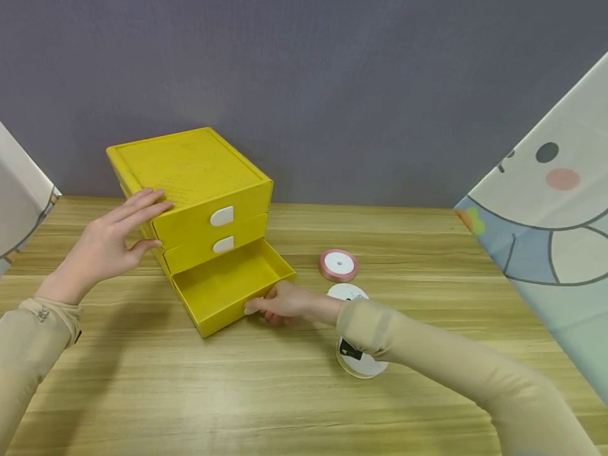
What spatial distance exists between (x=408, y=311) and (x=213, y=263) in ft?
1.260

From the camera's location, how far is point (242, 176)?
0.429 m

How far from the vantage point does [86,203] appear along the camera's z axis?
612mm

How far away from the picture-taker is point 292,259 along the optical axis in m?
0.582

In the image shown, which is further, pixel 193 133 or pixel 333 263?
pixel 333 263

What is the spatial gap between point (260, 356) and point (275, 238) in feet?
0.860

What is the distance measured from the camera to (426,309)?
0.570 meters

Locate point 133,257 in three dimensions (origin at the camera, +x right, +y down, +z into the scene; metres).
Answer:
(-0.207, 0.040, 0.324)

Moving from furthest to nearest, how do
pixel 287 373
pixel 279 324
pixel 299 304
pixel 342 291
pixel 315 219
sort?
1. pixel 315 219
2. pixel 342 291
3. pixel 279 324
4. pixel 287 373
5. pixel 299 304

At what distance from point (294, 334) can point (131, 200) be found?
1.111 feet

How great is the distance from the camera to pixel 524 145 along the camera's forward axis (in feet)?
2.118

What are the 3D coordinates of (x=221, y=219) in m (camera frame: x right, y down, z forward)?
(-0.120, -0.014, 0.405)

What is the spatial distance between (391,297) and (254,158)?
409 mm

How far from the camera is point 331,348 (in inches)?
18.73

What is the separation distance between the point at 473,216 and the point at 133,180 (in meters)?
0.764

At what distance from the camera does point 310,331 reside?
483mm

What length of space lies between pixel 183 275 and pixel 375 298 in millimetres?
371

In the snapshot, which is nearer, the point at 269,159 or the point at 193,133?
the point at 193,133

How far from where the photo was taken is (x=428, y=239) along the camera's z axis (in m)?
0.717

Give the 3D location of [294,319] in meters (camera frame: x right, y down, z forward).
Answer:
(-0.017, 0.171, 0.484)

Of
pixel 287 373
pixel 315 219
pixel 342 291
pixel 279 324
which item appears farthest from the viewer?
pixel 315 219

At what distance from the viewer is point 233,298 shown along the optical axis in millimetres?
511

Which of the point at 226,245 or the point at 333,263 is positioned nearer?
the point at 226,245
